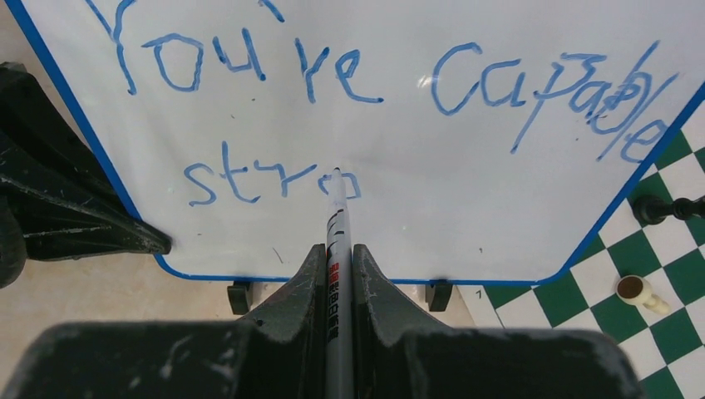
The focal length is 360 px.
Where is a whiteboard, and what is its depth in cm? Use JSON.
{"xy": [488, 110], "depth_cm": 17.2}
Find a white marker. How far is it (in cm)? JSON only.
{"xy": [338, 247], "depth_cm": 13.1}
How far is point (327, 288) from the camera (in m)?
0.101
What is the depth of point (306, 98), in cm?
16.8
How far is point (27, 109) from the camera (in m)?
0.192
